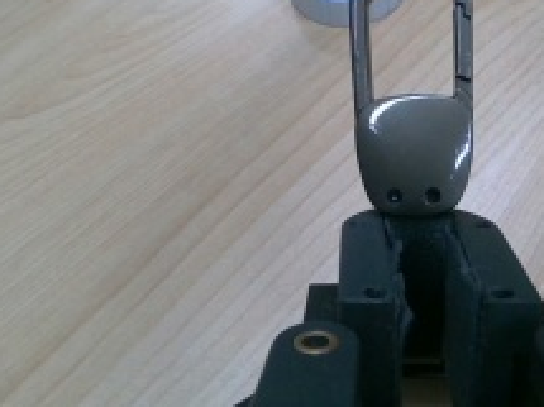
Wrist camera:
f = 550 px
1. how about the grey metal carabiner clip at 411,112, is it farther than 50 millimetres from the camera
Yes.
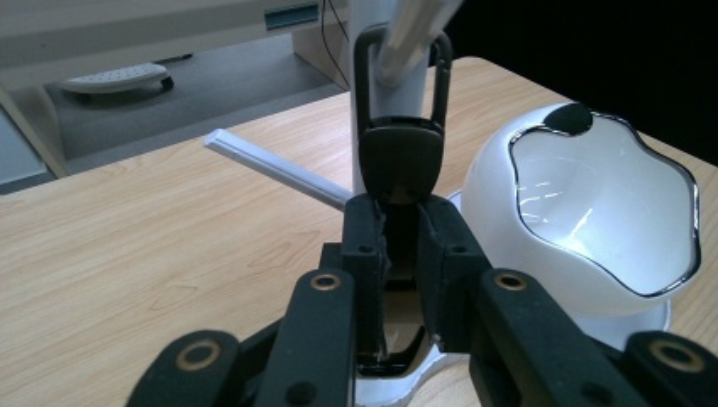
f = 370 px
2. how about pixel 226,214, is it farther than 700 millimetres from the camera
No.
